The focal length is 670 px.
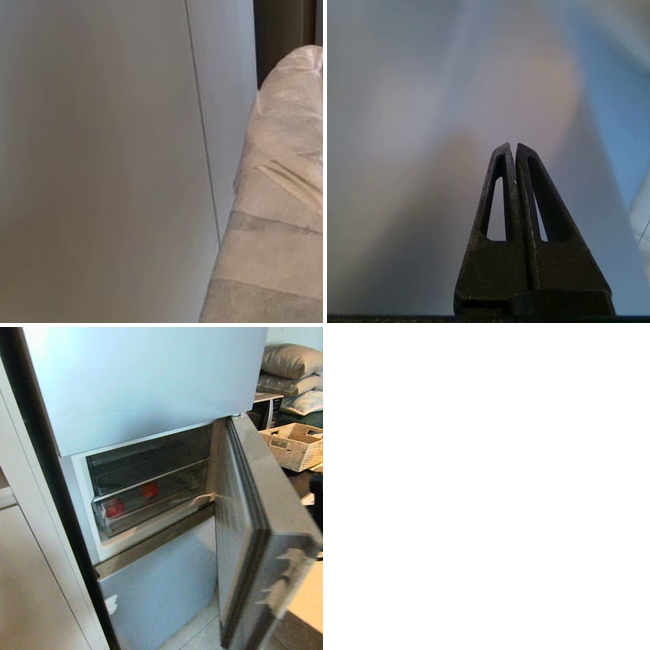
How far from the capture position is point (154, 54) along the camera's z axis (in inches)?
19.29

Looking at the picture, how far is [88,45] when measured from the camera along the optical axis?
1.457ft

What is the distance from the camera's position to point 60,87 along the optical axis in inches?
17.75

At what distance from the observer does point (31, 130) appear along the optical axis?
0.46 m

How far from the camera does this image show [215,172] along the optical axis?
0.64 m

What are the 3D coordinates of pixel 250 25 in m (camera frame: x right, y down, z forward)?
(0.074, -0.113, 0.545)

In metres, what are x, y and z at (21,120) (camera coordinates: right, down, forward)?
(-0.088, -0.027, 0.446)

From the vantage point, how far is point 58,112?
0.46 meters

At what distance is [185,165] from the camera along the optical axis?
0.60 metres

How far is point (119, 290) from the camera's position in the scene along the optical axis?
25.70 inches

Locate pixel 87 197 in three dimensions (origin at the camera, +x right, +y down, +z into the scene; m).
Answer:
(-0.055, 0.027, 0.538)

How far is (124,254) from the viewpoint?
62.1 centimetres
